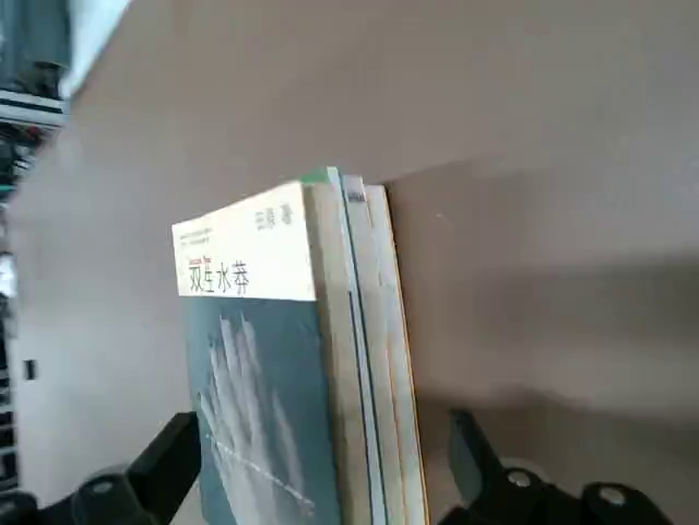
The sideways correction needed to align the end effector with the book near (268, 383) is 0.034 m left.
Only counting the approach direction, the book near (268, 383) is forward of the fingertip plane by 0.059 m.
